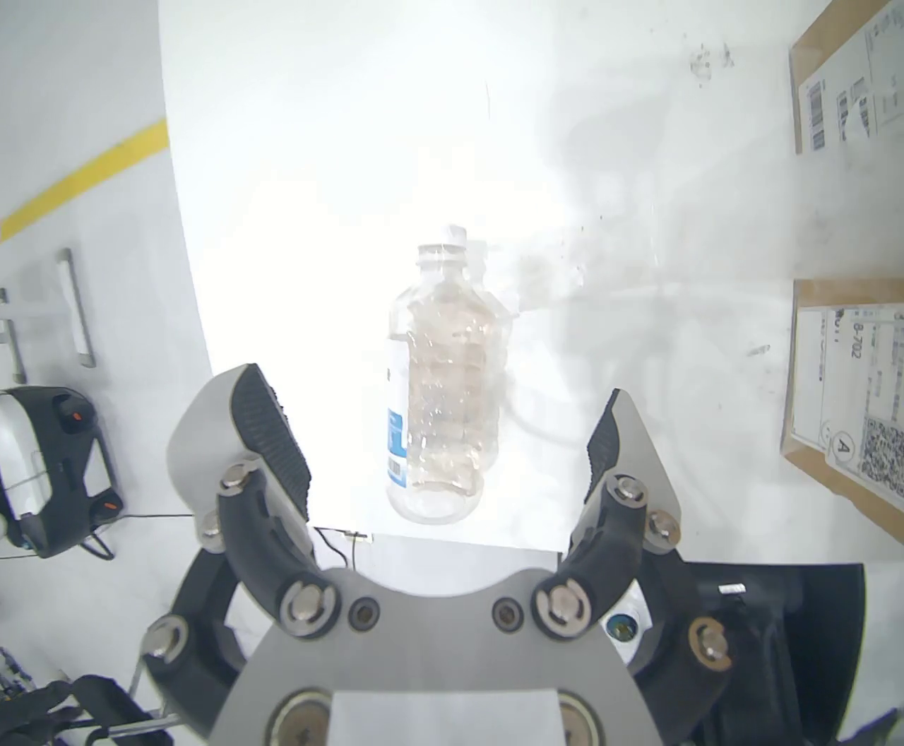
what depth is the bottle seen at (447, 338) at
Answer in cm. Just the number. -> 24.6
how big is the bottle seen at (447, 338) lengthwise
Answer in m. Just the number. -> 0.195
